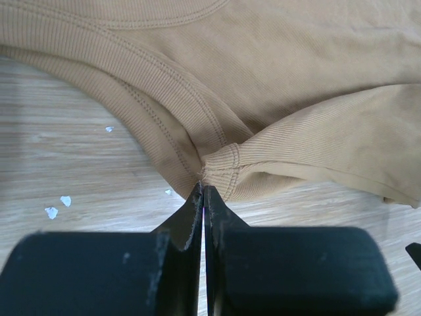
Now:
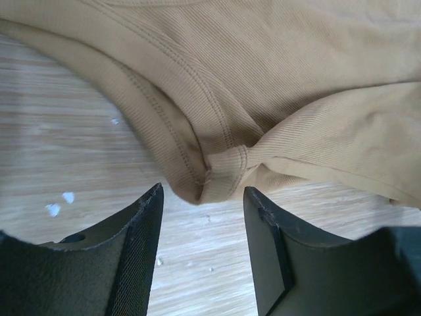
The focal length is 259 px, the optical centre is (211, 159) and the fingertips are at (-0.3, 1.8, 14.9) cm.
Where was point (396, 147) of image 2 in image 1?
[386, 146]
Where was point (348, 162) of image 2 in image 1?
[341, 162]
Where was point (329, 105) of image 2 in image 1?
[318, 109]
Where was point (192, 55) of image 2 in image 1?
[186, 70]
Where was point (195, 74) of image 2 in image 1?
[189, 87]
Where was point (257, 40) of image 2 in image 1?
[247, 53]
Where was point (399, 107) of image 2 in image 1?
[387, 108]
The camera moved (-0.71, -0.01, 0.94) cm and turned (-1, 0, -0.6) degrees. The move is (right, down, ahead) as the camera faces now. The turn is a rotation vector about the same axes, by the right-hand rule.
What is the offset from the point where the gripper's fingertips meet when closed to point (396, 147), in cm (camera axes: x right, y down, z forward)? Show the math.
In image 1: (386, 146)
Lens distortion: small, but the shift is too small to rely on once the turn is undone
Depth ≈ 26.7 cm
Right of the camera ≈ 19.4 cm
Down from the camera ≈ -1.3 cm
From the fingertips = (right, down, depth) - fingertips = (19.4, -1.3, 26.7) - (-0.3, 1.8, 14.9) = (19.7, -3.1, 11.8) cm
Between the fingers? no
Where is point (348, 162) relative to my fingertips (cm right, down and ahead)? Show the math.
In image 1: (341, 162)
Lens distortion: small
Corrected for the turn = (341, 162) rotated by (1, 0, 0.6) degrees = (341, 159)
Shift in x = 341 - 348 = -7 px, too small to triangulate
Depth ≈ 23.9 cm
Right of the camera ≈ 12.8 cm
Down from the camera ≈ 0.3 cm
From the fingertips = (right, down, depth) - fingertips = (12.8, 0.3, 23.9) - (-0.3, 1.8, 14.9) = (13.1, -1.5, 9.0) cm
Between the fingers? no
